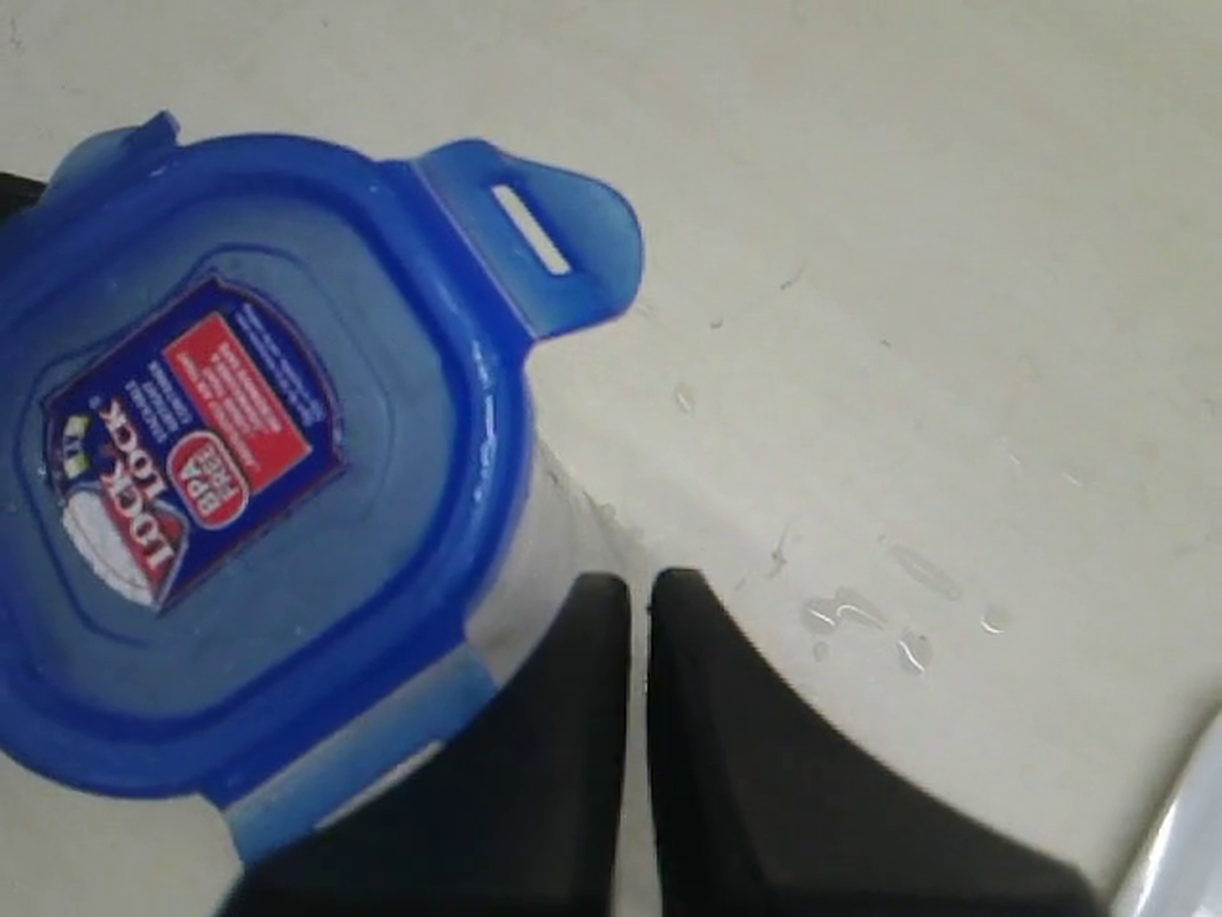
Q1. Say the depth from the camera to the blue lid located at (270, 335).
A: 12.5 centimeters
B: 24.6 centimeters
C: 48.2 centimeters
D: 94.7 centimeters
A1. A

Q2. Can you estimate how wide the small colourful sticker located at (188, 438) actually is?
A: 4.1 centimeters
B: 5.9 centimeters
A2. A

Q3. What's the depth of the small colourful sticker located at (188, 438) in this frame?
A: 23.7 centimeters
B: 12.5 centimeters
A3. B

